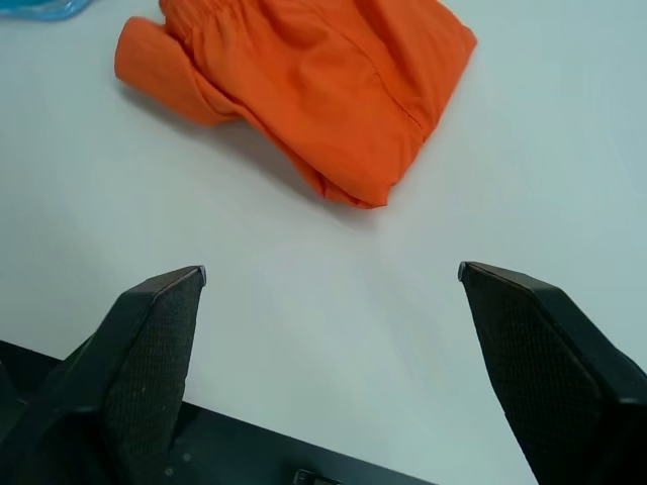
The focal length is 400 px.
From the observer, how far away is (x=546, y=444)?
0.225ft

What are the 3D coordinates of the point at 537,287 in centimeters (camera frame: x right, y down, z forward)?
(4.2, 0.9, 7.6)

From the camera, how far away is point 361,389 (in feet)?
0.73

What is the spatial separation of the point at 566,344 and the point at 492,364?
0.03 metres

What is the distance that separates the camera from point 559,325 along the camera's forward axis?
0.219ft

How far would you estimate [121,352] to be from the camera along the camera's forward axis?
61mm

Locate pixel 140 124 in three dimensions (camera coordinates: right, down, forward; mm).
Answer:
(-118, -78, 267)

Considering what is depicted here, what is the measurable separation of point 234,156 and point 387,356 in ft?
0.52

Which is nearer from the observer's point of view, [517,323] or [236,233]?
[517,323]

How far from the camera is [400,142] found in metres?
0.25

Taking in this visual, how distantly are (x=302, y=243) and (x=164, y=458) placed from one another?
7.12 inches

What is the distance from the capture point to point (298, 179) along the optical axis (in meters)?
0.26

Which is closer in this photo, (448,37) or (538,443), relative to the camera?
(538,443)

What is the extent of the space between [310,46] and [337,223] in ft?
0.37

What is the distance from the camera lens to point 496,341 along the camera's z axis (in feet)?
0.28

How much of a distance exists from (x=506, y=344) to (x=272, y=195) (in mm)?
197

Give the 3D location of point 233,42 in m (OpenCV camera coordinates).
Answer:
(-0.049, -0.117, 0.235)

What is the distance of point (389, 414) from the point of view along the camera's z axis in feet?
0.72

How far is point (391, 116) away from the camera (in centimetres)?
25.2

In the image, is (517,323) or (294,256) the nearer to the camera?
(517,323)
